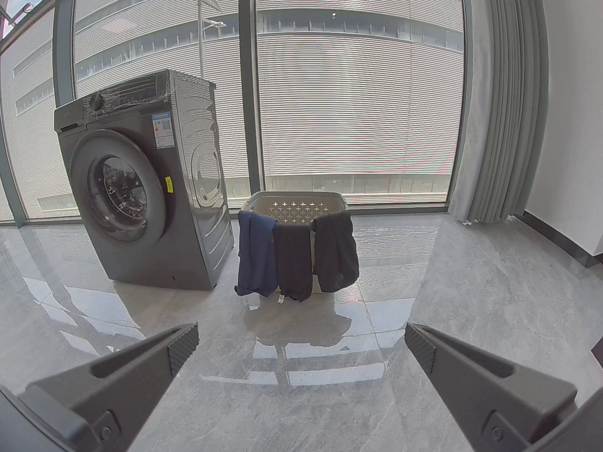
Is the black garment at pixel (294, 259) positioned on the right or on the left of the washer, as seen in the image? Right.
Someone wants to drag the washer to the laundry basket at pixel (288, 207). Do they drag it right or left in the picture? Right.
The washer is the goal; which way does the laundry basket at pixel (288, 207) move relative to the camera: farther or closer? Closer.
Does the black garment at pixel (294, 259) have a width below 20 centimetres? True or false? True.
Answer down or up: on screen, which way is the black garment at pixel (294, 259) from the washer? Down.
